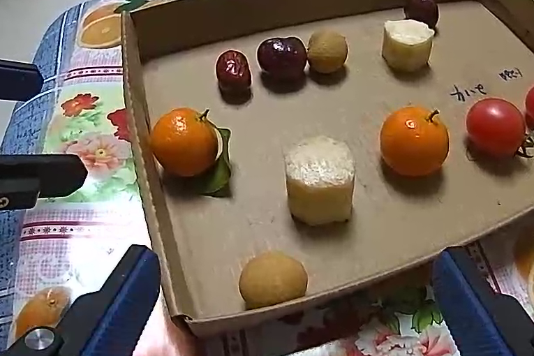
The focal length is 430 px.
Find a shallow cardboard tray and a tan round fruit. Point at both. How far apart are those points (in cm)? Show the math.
Shallow cardboard tray: at (498, 38), depth ≈ 30.9 cm
Tan round fruit: at (273, 278), depth ≈ 16.3 cm
Offset across the image ≈ 21.6 cm
Depth offset = 30.9 - 16.3 = 14.6 cm
Straight-line distance = √(offset across the image² + depth offset²) = √(21.6² + 14.6²) = 26.1 cm
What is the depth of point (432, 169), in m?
0.21
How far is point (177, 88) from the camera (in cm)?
26.1
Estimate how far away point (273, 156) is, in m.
0.23
